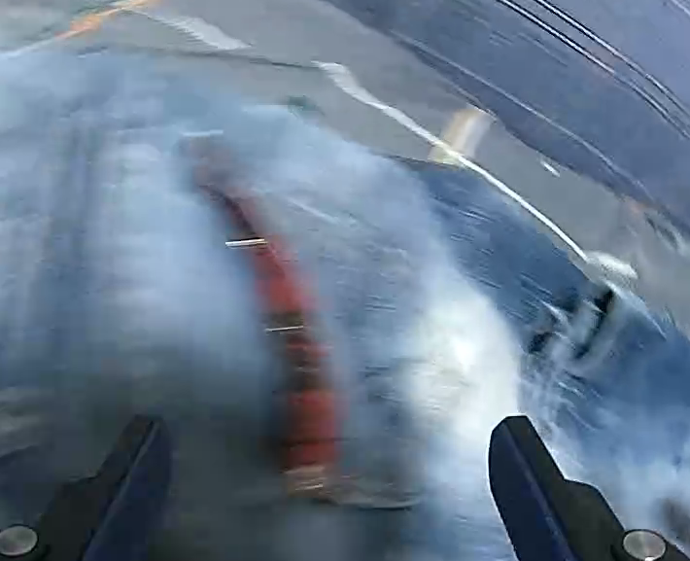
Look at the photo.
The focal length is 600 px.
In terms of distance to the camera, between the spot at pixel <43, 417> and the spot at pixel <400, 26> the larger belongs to the spot at pixel <400, 26>.
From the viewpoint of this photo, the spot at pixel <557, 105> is 463mm away.
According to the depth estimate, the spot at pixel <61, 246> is 143mm from the camera.
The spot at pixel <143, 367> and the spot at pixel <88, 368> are 14mm apart.
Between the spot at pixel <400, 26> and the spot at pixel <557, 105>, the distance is 147mm.
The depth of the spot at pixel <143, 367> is 141mm.
